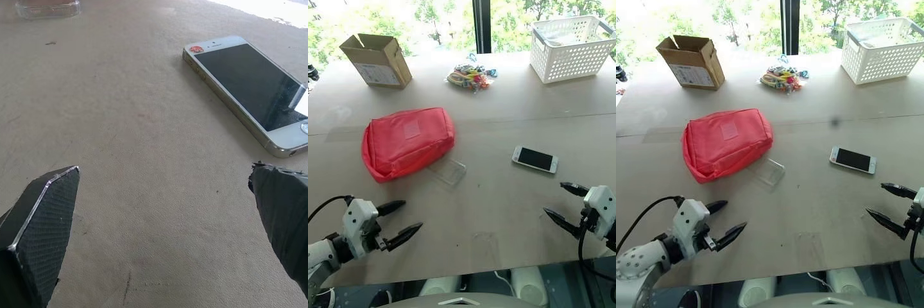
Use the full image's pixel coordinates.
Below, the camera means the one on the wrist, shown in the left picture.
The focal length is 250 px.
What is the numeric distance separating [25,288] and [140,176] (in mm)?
79

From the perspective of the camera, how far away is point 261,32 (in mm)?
225

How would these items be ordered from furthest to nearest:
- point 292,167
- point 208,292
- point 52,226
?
point 292,167, point 208,292, point 52,226

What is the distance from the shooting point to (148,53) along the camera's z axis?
0.205 m

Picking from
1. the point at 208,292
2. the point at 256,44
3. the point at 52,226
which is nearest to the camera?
the point at 52,226

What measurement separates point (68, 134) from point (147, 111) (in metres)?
0.051

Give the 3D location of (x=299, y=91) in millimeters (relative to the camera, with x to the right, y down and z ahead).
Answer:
(96, -41, 171)

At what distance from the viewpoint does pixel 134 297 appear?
95mm

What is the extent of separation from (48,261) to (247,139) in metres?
0.124

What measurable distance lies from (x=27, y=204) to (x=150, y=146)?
0.088m

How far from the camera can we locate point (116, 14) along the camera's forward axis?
248 mm

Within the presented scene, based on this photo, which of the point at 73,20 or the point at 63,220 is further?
the point at 73,20

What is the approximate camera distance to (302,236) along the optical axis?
0.234 feet

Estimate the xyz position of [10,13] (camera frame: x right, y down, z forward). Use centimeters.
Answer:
(-14.6, -14.3, 24.6)

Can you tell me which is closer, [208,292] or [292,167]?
[208,292]

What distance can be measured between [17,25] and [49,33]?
0.038 meters

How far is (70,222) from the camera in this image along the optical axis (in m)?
0.089

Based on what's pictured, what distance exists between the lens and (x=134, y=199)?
0.401ft

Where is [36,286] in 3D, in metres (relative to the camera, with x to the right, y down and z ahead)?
(-0.029, 0.033, 0.061)

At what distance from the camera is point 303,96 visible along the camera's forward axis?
0.167m

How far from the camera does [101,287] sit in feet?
0.318

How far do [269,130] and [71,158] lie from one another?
0.113 meters

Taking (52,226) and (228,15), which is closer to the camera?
(52,226)
